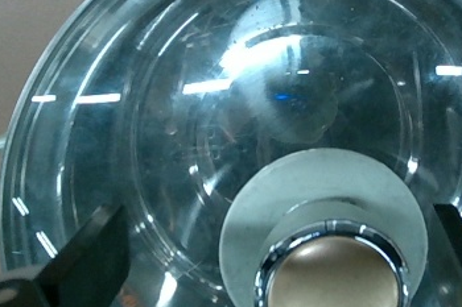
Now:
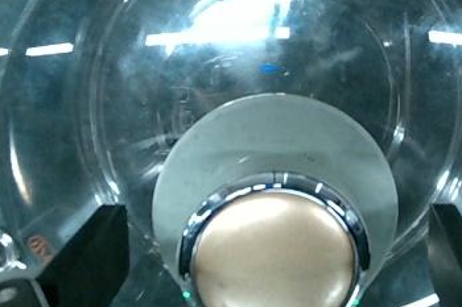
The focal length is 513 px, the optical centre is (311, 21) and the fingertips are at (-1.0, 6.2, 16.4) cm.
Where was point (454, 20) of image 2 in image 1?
[457, 54]
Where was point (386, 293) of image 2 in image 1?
out of view
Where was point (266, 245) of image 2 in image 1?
[326, 283]
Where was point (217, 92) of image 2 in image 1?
[246, 133]
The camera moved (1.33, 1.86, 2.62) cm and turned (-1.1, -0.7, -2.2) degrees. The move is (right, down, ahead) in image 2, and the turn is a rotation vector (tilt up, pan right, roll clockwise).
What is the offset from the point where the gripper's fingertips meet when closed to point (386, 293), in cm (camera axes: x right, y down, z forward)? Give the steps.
In image 1: out of view, so can't triangulate
Depth ≈ 19.6 cm
Right of the camera = (x − centre x) × depth ÷ focal length = (386 − 311) × 19.6 ÷ 513 = 2.9 cm
Down from the camera = (y − centre y) × depth ÷ focal length = (293 − 21) × 19.6 ÷ 513 = 10.4 cm
From the fingertips = (right, down, depth) − fingertips = (2.9, 10.4, 19.6) − (-1.0, 6.2, 16.4) = (3.9, 4.2, 3.2) cm
Is that point where the fingertips would close? no
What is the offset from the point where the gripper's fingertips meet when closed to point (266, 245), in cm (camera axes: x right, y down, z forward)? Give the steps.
In image 1: (326, 283)
Lens distortion: small
Corrected for the turn = (326, 283) rotated by (1.1, 0.7, 2.2) degrees = (322, 271)
Disparity in x = 322 − 266 = 56 px
Pixels from centre = 322 − 311 = 11 px
Depth = (focal length × move right − pixels from centre × move ahead) ÷ disparity = (513 × 1.33 − 11 × 2.62) ÷ 56 = (682.29 − 28.82) ÷ 56 = 653.47 ÷ 56 = 11.7 cm
Right of the camera = (x − centre x) × depth ÷ focal length = (266 − 311) × 11.7 ÷ 513 = -1.0 cm
Down from the camera = (y − centre y) × depth ÷ focal length = (245 − 21) × 11.7 ÷ 513 = 5.1 cm
From the fingertips = (right, down, depth) − fingertips = (-1.0, 5.1, 11.7) − (-1.0, 6.2, 16.4) = (0.0, -1.1, -4.7) cm
Is that point where the fingertips would close? maybe
